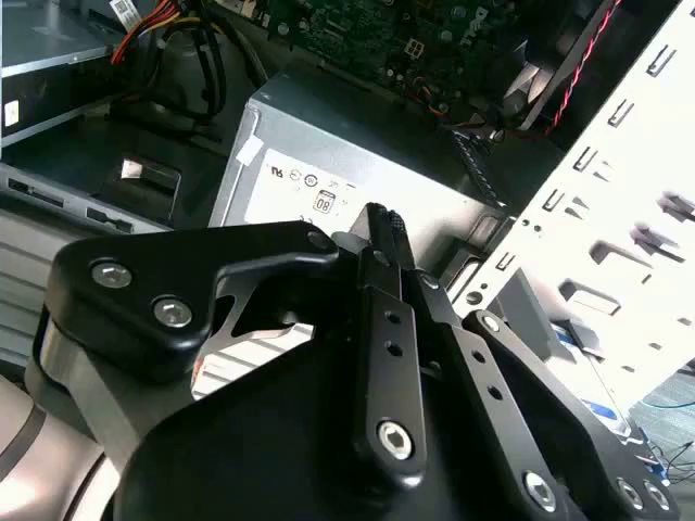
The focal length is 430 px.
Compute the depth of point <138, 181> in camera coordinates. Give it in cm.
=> 22.1 cm
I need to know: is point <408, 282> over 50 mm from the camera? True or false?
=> true
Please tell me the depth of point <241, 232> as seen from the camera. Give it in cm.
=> 10.2 cm
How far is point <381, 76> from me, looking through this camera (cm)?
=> 31.6 cm
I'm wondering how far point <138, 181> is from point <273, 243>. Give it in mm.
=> 152 mm
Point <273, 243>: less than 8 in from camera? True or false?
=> true
